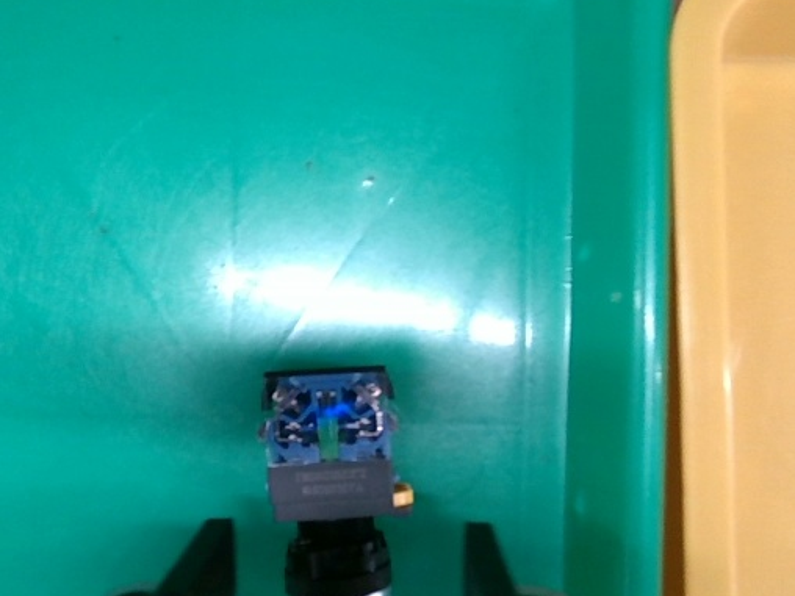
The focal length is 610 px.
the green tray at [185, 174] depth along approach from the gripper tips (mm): 34
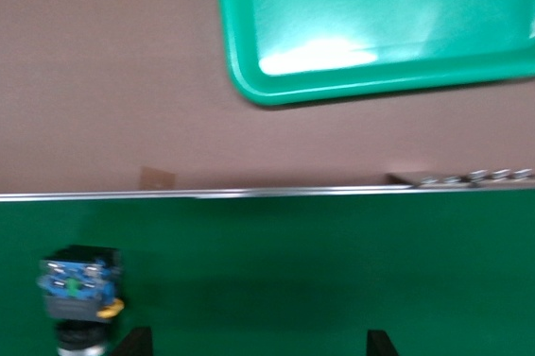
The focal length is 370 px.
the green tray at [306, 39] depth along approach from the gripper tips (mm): 129
